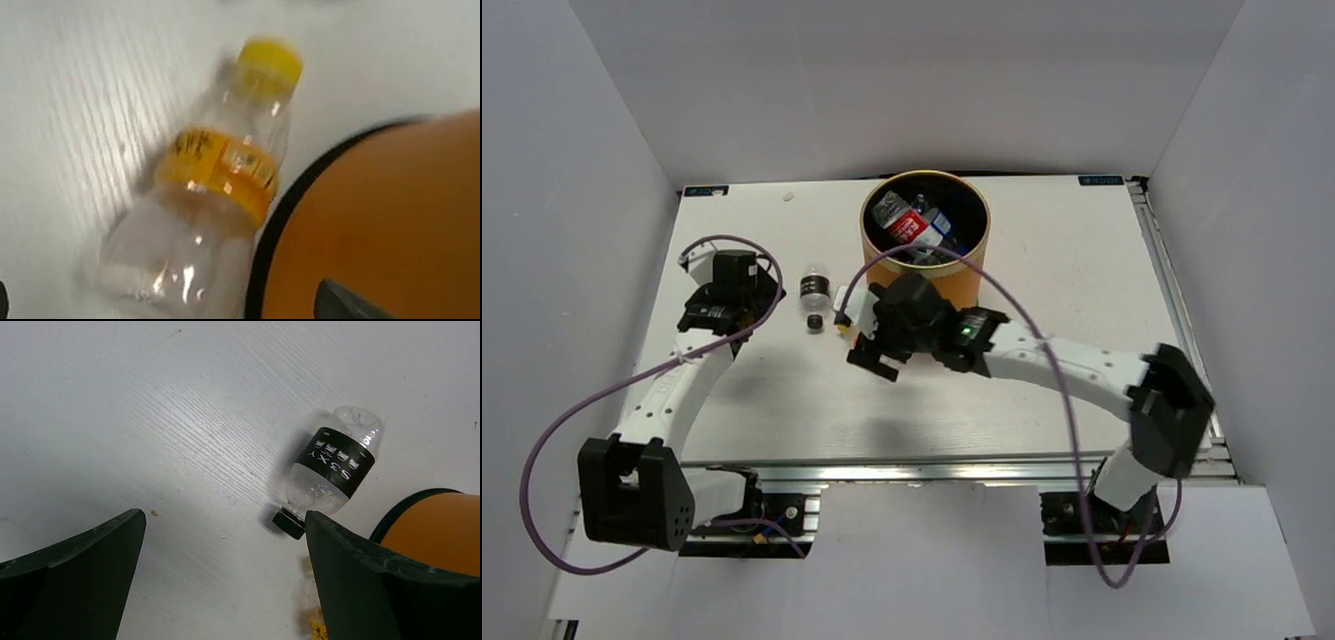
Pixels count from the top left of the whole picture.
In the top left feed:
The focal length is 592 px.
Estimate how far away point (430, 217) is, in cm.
20.4
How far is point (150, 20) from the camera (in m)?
0.300
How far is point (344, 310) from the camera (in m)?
0.127
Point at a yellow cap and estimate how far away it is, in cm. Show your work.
Pixel: (270, 62)
Edge pixels: (245, 45), (301, 73)
Apparent span = sqrt((301 - 245)^2 + (73 - 45)^2) = 63 px
Physical span: about 3.1 cm
Depth = focal length * physical span / apparent span = 592 * 3.1 / 63 = 29.1 cm
